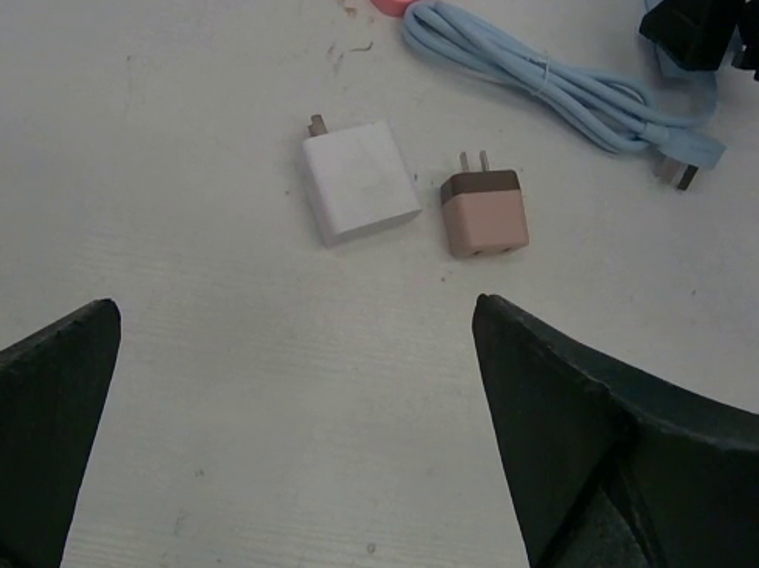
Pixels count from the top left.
> Reading the scene right to left like a line of text, which comes first, the white square adapter near (357, 183) or the small brown adapter near (483, 213)?
the small brown adapter
> Would a robot that believes the small brown adapter near (483, 213) is further right than the white square adapter near (357, 183) in this view be mistaken?
no
